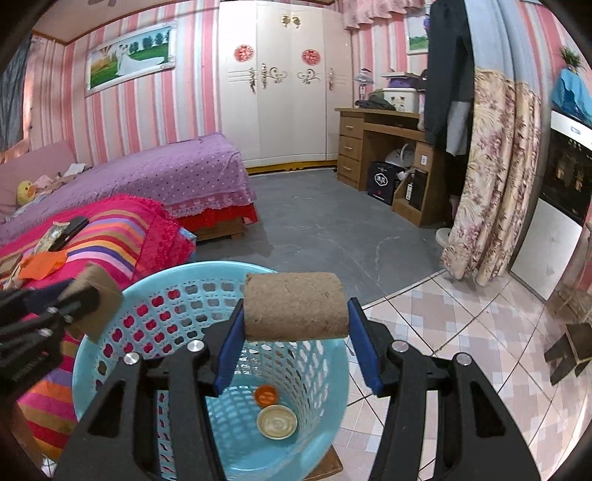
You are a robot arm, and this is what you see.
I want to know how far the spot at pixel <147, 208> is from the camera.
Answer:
45.8 cm
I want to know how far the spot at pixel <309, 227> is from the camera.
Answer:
139.6 cm
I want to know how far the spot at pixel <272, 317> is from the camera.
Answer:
11.0 cm
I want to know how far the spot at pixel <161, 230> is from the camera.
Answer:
46.1 cm
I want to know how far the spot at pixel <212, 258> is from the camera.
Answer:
112.5 cm
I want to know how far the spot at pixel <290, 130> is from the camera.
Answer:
234.3 cm
